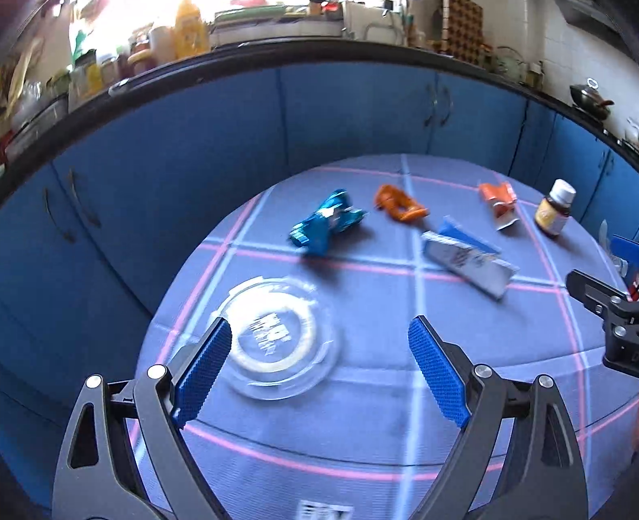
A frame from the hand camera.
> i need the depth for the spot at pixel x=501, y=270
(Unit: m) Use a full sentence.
Looking through the camera, the spot at pixel x=501, y=270 is about 0.150m away.
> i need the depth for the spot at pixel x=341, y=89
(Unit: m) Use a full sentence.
Looking through the camera, the spot at pixel x=341, y=89 is about 0.347m away.
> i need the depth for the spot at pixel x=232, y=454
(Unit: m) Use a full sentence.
Looking through the camera, the spot at pixel x=232, y=454 is about 0.103m away.
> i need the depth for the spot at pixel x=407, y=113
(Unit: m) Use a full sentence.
Looking through the camera, the spot at pixel x=407, y=113 is about 0.436m away.
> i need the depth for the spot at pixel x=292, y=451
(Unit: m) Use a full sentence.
Looking through the camera, the spot at pixel x=292, y=451 is about 0.107m away.
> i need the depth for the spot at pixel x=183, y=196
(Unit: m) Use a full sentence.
Looking through the camera, the spot at pixel x=183, y=196 is about 0.339m away.
